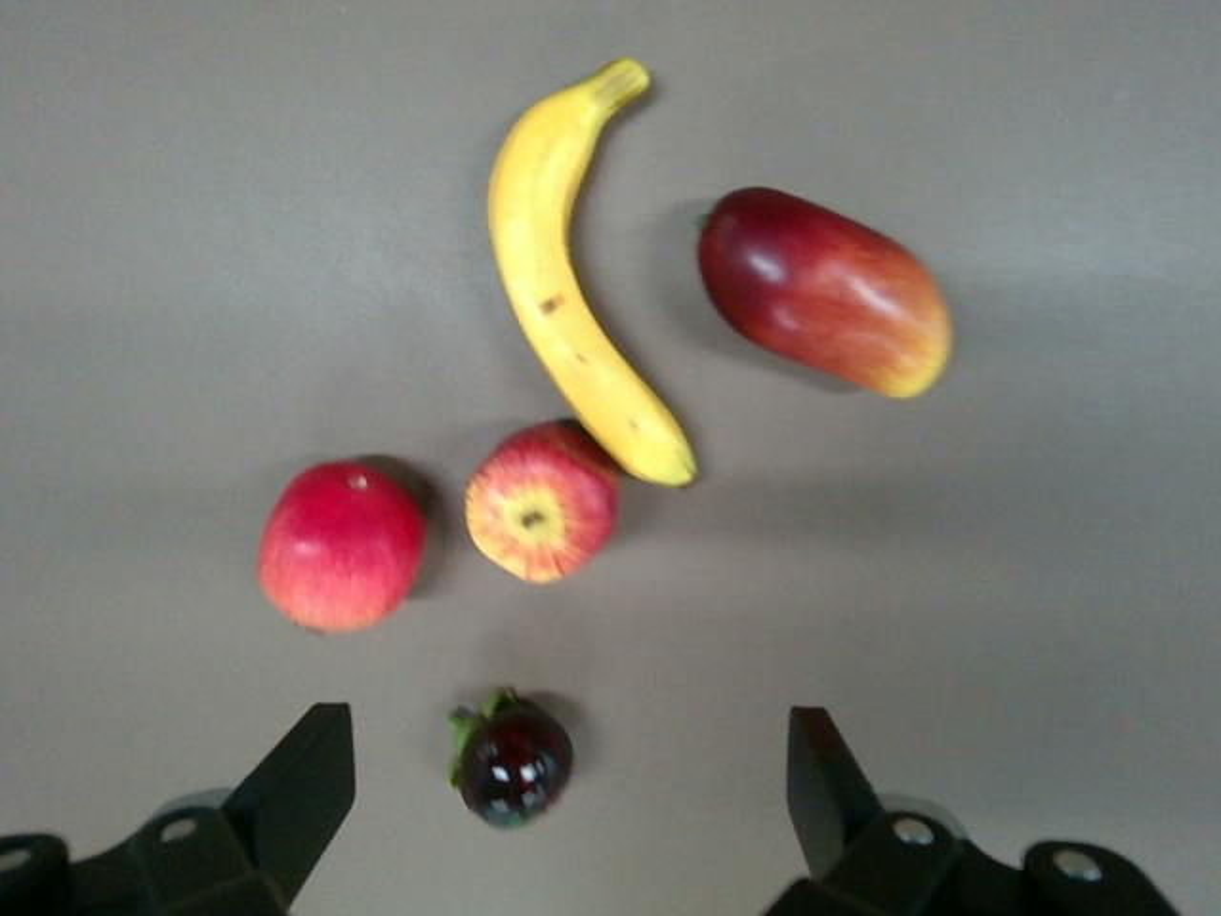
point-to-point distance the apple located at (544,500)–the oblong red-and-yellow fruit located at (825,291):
145 millimeters.
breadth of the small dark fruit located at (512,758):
61 millimeters.
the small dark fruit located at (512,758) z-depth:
372 millimeters.
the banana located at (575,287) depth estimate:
330 millimeters.
